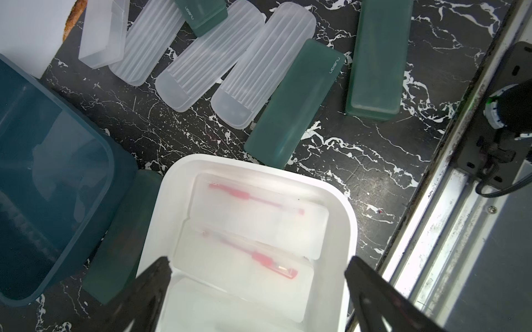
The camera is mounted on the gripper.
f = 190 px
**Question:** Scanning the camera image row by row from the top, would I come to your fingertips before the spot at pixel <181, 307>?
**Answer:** yes

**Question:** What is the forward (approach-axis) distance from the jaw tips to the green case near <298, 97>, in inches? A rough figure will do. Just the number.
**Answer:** 9

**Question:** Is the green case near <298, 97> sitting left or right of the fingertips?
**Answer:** right

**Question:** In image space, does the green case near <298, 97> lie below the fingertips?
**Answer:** no

